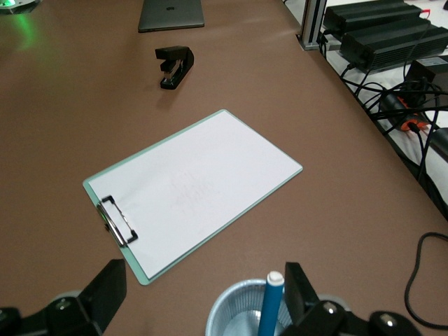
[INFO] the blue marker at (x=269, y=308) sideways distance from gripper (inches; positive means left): -1.9
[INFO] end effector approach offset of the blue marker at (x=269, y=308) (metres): 0.061
